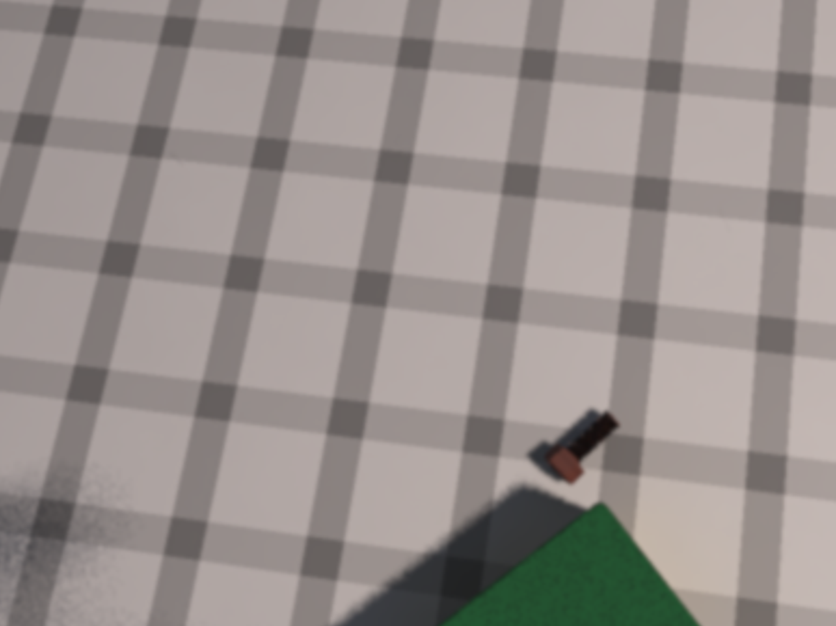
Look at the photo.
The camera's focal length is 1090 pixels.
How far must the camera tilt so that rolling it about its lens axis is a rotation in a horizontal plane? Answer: 18°
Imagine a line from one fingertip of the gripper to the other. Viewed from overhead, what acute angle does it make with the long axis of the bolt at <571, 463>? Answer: 42°
